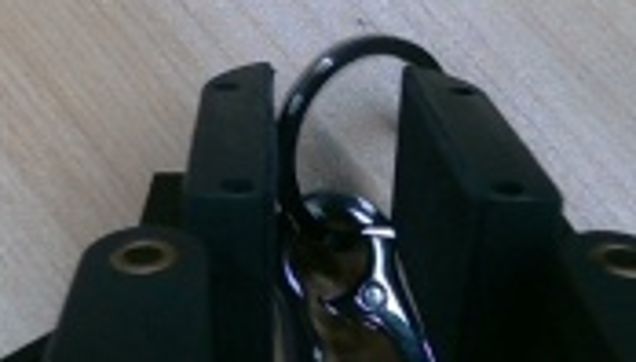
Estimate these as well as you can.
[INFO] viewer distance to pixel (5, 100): 11.5 cm
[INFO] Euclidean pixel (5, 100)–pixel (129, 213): 2.6 cm
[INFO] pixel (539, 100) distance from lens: 12.3 cm
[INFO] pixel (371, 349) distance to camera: 9.6 cm
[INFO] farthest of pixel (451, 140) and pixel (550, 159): pixel (550, 159)
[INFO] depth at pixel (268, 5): 12.2 cm
